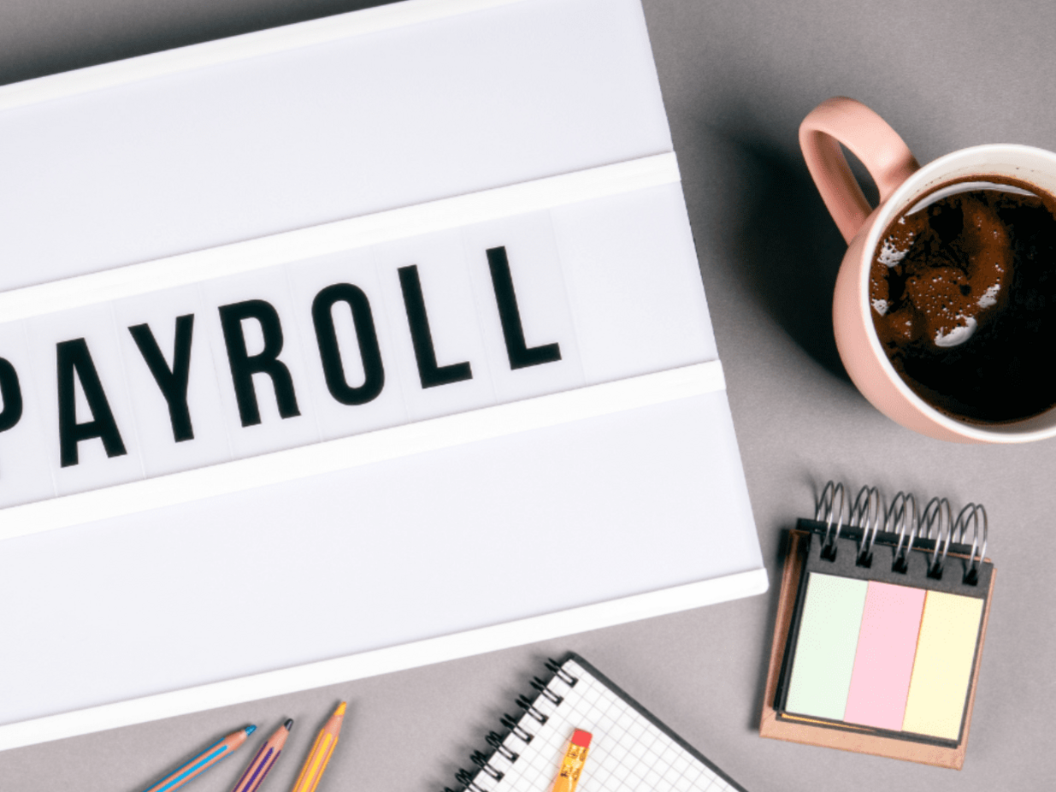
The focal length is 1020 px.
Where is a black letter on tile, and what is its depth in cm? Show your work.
Position in the image: (94, 399)
Edge pixels: (70, 339), (108, 458)
Span in pixels = √((108 - 70)² + (458 - 339)²) = 125 px
Real span ≈ 3.8 cm
Depth = focal length · real span / span in pixels = 1020 · 3.8 / 125 = 31.0 cm
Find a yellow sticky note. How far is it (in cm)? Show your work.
Position in the image: (943, 665)
Edge pixels: (929, 735), (956, 595)
Span in pixels = √((956 - 929)² + (735 - 595)²) = 143 px
Real span ≈ 5.0 cm
Depth = focal length · real span / span in pixels = 1020 · 5.0 / 143 = 35.7 cm
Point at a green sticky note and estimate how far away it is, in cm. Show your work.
Position in the image: (826, 646)
Edge pixels: (813, 715), (838, 577)
Span in pixels = √((838 - 813)² + (715 - 577)²) = 140 px
Real span ≈ 5.0 cm
Depth = focal length · real span / span in pixels = 1020 · 5.0 / 140 = 36.4 cm
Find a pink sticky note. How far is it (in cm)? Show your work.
Position in the image: (885, 656)
Edge pixels: (872, 726), (897, 586)
Span in pixels = √((897 - 872)² + (726 - 586)²) = 142 px
Real span ≈ 5.0 cm
Depth = focal length · real span / span in pixels = 1020 · 5.0 / 142 = 35.9 cm
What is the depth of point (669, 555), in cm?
31.8
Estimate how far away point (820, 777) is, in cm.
37.5
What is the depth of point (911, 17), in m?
0.378
